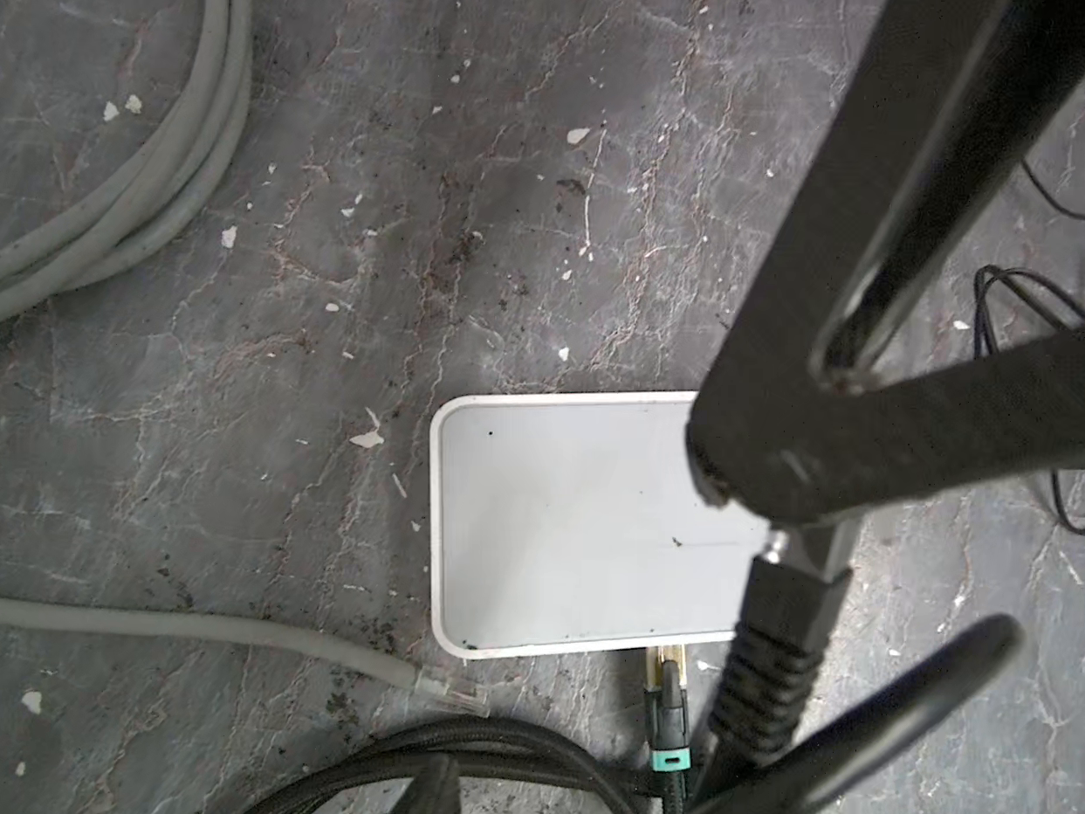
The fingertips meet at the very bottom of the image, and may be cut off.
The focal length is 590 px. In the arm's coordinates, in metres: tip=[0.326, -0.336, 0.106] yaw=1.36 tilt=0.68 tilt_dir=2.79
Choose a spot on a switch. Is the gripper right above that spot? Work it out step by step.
Switch: at (560, 525)
Going straight down, the gripper lands at: (538, 698)
Offset right in the picture ≈ 0.005 m
Offset up in the picture ≈ 0.048 m
Picture right, in the arm's axes = (cos(yaw), sin(yaw)) = (cos(1.36), sin(1.36)) = (0.209, 0.978)
Picture up, in the arm's axes = (-sin(yaw), cos(yaw)) = (-0.978, 0.209)
Move = offset right * picture right + offset up * picture up = 0.005 * (0.209, 0.978) + 0.048 * (-0.978, 0.209) = (-0.046, 0.015) m
New position = tip + move = (0.326, -0.336) + (-0.046, 0.015) = (0.280, -0.321) m
Distance to move = sqrt((-0.046)^2 + 0.015^2) = 0.048 m
Lined up (within 0.02 m)? 0.048 >= 0.02, so no
